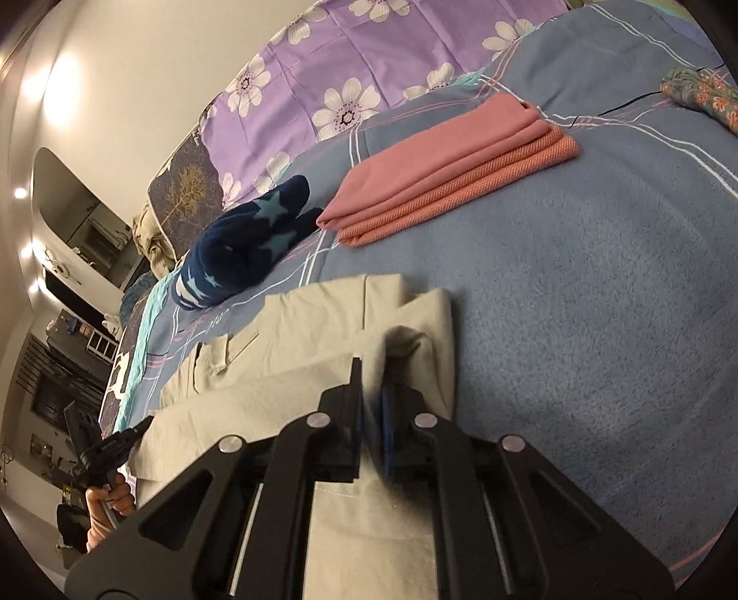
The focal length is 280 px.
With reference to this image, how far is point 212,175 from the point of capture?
0.968 meters

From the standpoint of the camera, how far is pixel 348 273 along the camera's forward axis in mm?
210

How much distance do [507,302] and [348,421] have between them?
0.085 metres

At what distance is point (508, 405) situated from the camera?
0.093 m

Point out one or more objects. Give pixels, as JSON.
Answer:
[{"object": "floral cloth", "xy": [701, 96]}]

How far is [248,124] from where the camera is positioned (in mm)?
830

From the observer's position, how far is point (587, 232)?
0.338ft

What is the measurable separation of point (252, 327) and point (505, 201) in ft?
0.772

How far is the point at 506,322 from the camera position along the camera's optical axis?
0.370 ft

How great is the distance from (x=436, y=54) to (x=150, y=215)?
57.89 inches

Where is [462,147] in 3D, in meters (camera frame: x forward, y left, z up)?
(0.174, -0.065, 0.103)

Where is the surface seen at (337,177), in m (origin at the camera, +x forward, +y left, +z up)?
(0.457, 0.055, 0.199)

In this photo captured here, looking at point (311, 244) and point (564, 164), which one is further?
point (311, 244)

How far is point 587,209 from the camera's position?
0.108m

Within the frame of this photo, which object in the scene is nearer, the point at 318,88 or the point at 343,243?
the point at 343,243

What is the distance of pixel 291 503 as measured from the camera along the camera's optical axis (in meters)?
0.048

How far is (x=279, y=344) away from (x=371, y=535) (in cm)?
15.0
